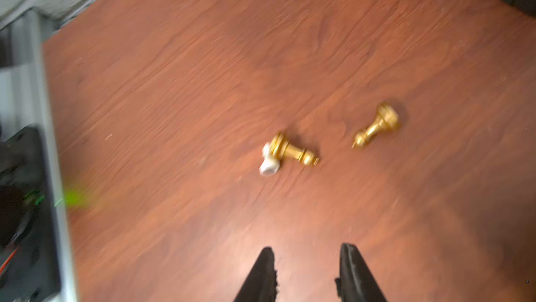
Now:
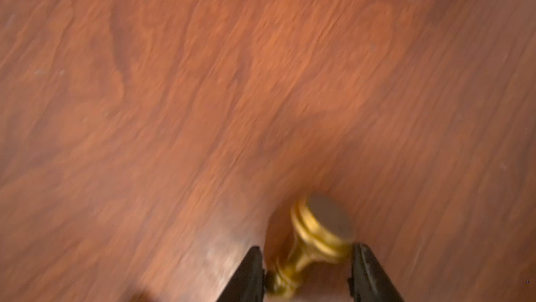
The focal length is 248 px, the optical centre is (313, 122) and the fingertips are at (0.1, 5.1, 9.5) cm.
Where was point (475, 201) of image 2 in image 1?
[469, 141]
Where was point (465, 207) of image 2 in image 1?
[462, 142]
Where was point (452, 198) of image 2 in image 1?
[456, 136]
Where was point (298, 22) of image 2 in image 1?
[401, 39]
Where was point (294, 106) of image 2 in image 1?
[388, 73]
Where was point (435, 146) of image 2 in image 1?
[454, 109]
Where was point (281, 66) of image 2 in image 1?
[389, 54]
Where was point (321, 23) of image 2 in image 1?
[412, 42]
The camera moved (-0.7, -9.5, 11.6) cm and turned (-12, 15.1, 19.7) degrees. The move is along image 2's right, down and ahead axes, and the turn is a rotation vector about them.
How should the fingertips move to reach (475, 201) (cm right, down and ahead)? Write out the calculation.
Same point in image 1: (469, 141)
Lens distortion: small
With the camera's turn undone = (469, 141) rotated by (12, -15.1, -19.7) degrees = (382, 52)
Disparity in y = 52 − 201 = -149 px
Pixels from centre = 52 − 122 = -70 px
Depth = (focal length × move down − pixels from centre × move ahead) / disparity = (248 × (-9.5) − (-70) × 11.6) / (-149) = (-2356 − (-812)) / (-149) = -1544 / (-149) = 10.4 cm
Right of the camera ≈ 6.9 cm
Down from the camera ≈ 3.1 cm
Offset = (right, down, depth) − fingertips = (6.9, 3.1, 10.4) − (0.1, 5.1, 9.5) = (6.8, -2.0, 0.9) cm
Between the fingers? no
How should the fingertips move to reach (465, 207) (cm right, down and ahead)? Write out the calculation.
Same point in image 1: (462, 142)
Lens distortion: small
With the camera's turn undone = (462, 142) rotated by (12, -15.1, -19.7) degrees = (377, 55)
Disparity in y = 55 − 207 = -152 px
Pixels from centre = 55 − 122 = -67 px
Depth = (focal length × move down − pixels from centre × move ahead) / disparity = (248 × (-9.5) − (-67) × 11.6) / (-152) = (-2356 − (-777.2)) / (-152) = -1578.8 / (-152) = 10.4 cm
Right of the camera ≈ 6.4 cm
Down from the camera ≈ 3.3 cm
Offset = (right, down, depth) − fingertips = (6.4, 3.3, 10.4) − (0.1, 5.1, 9.5) = (6.3, -1.8, 0.9) cm
Between the fingers? no
